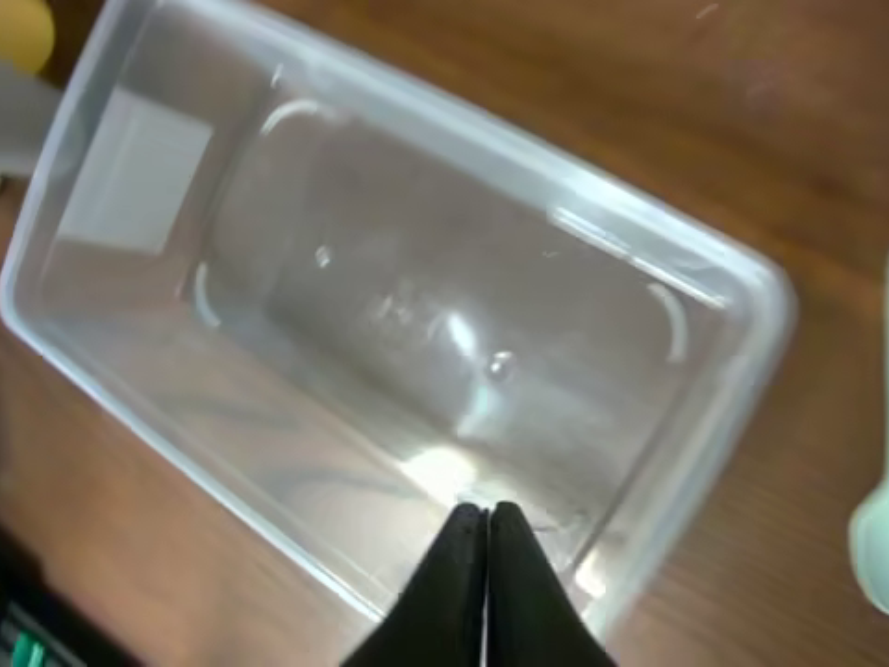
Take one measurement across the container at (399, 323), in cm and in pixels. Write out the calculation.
Physical size ≈ 35.1 cm
Edge pixels: (41, 165), (698, 503)
Apparent size = sqrt((698 - 41)^2 + (503 - 165)^2) = 739 px
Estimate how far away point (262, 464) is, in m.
0.363
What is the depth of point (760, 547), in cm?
27.7
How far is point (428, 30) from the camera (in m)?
0.324
